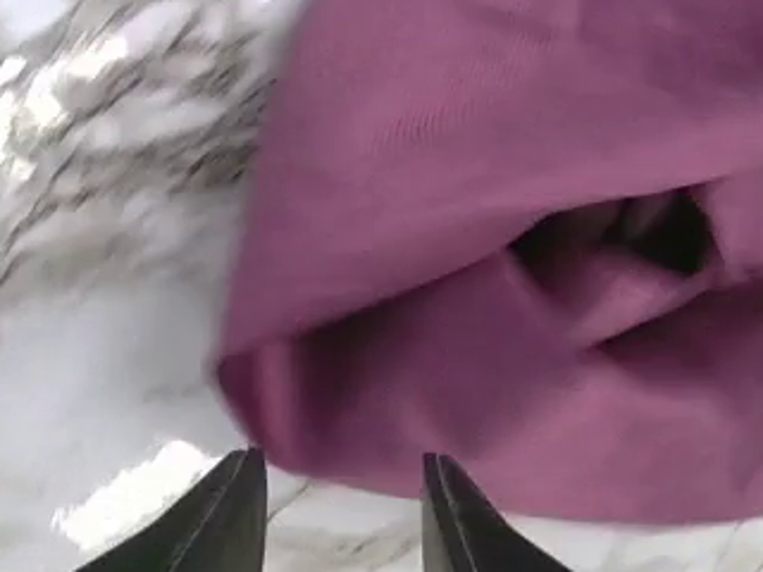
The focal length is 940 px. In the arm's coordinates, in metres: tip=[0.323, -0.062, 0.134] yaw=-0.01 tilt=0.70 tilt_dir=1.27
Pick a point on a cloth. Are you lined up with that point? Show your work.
Cloth: pixel (675, 141)
Where the gripper would land if lowered vertically: (267, 358)
Offset right in the picture ≈ 0.104 m
Offset up in the picture ≈ 0.054 m
Picture right, in the arm's axes = (cos(yaw), sin(yaw)) = (cos(-0.01), sin(-0.01)) = (1.000, -0.010)
Picture up, in the arm's axes = (-sin(yaw), cos(yaw)) = (0.010, 1.000)
Move = offset right × picture right + offset up × picture up = 0.104 × (1.000, -0.010) + 0.054 × (0.010, 1.000) = (0.105, 0.053) m
New position = tip + move = (0.323, -0.062) + (0.105, 0.053) = (0.428, -0.009) m
Distance to move = √(0.105² + 0.053²) = 0.118 m
Lined up (within 0.02 m)? 0.118 ≥ 0.02, so no
